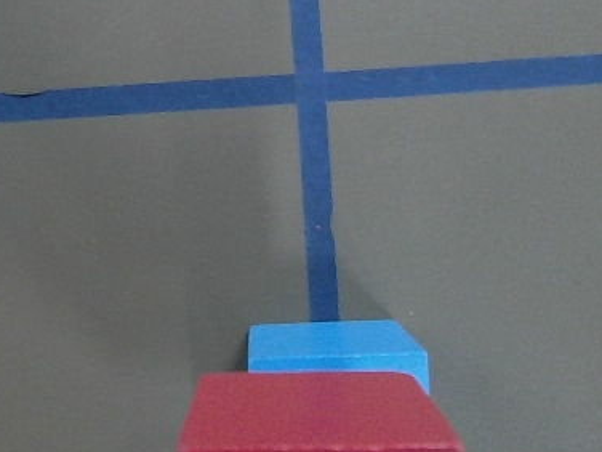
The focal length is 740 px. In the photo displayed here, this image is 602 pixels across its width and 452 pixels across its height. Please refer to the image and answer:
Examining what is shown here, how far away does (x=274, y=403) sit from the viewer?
153 millimetres

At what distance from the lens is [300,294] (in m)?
0.254

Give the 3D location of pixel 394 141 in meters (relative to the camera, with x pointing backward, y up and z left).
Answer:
(-0.252, 0.028, -0.032)

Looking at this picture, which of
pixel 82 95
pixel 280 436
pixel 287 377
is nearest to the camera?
pixel 280 436

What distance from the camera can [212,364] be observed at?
0.254m

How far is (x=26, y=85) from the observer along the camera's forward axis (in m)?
0.244

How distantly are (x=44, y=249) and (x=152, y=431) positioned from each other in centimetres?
7.2

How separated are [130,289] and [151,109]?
6.1 cm

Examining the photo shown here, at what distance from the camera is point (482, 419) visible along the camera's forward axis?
0.260m

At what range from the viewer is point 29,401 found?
0.253m

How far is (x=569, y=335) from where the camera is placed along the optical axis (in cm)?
25.9

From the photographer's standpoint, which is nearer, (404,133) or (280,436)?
(280,436)

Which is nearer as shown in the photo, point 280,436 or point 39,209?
point 280,436

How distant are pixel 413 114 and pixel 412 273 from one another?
0.054 metres

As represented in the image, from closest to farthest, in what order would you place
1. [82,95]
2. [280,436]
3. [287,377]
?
[280,436], [287,377], [82,95]

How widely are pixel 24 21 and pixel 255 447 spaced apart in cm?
17.5

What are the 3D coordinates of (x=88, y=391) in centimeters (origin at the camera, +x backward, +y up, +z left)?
(-25.3, -5.6, 7.2)

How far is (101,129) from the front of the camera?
9.71 inches

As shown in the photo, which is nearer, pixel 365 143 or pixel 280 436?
pixel 280 436

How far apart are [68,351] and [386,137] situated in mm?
130

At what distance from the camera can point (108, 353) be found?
252 mm

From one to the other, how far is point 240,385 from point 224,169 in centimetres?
10.3

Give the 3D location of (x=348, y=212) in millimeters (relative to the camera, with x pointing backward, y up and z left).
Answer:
(-253, 5, -16)
